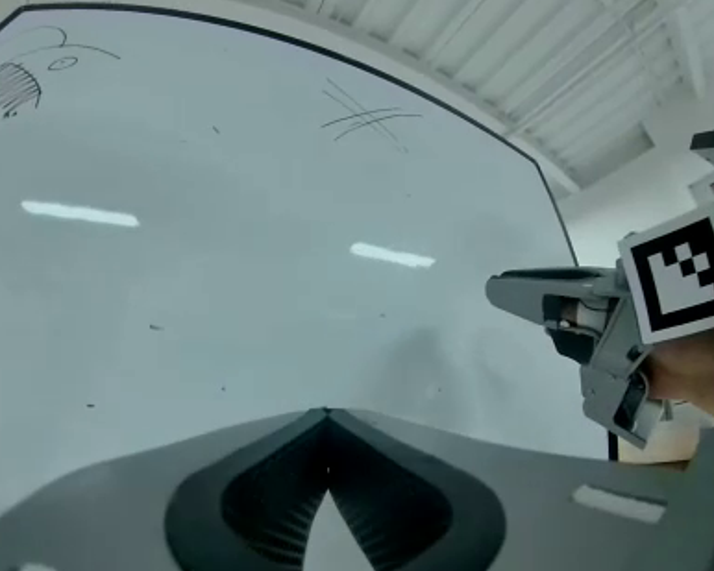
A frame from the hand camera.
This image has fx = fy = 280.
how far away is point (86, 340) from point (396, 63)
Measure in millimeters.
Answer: I'd say 1788 millimeters.
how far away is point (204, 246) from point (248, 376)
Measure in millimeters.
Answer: I'd say 107 millimeters.
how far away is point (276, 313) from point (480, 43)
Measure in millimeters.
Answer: I'd say 2077 millimeters.
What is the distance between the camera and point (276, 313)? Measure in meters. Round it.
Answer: Around 0.21 meters.
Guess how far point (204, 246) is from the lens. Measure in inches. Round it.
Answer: The camera is 8 inches from point (204, 246).
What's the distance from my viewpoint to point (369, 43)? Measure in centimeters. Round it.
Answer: Its depth is about 122 centimeters.
